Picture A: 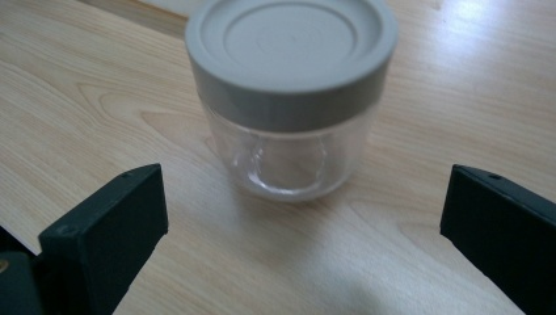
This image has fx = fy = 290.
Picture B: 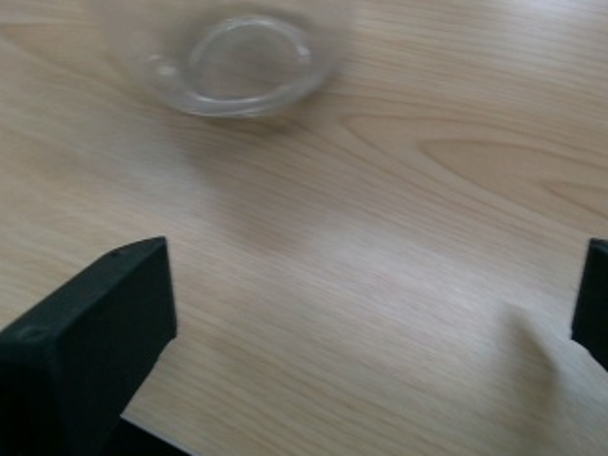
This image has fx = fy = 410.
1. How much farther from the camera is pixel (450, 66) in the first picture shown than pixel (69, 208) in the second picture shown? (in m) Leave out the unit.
0.085
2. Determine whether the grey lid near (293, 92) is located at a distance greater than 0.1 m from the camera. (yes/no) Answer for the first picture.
No.
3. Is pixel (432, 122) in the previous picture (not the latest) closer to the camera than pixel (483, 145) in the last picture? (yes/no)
No.
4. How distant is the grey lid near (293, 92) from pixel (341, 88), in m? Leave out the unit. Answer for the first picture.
0.015
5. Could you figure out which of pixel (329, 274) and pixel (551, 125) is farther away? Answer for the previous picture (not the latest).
pixel (551, 125)
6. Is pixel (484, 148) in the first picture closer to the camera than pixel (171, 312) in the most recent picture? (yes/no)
No.
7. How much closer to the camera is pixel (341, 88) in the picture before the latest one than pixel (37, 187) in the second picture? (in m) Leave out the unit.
0.055
